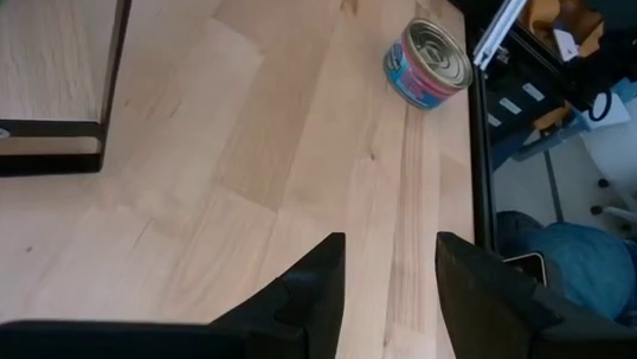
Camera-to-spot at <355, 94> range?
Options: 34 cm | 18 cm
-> 34 cm
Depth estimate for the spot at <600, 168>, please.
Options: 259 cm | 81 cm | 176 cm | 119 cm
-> 259 cm
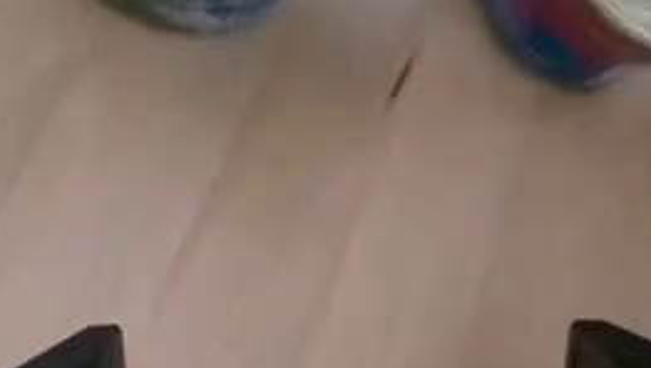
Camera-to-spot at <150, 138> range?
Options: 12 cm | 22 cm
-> 22 cm
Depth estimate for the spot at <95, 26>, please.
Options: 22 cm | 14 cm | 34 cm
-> 22 cm
